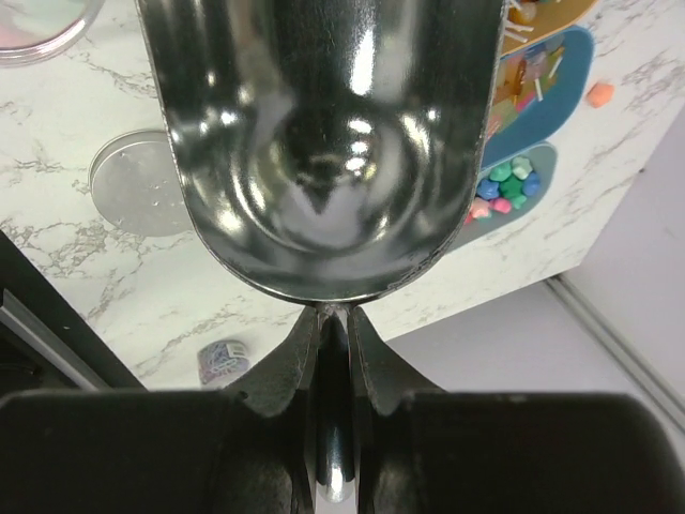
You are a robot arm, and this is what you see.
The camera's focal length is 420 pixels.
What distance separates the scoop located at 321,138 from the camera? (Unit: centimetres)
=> 11.7 cm.
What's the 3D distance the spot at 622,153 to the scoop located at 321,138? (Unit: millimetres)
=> 557 mm.
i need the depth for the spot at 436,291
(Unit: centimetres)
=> 59.4 cm.
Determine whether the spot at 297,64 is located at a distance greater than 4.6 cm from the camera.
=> Yes.
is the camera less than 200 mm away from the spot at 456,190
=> Yes.
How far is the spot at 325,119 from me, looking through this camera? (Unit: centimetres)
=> 11.5 cm.
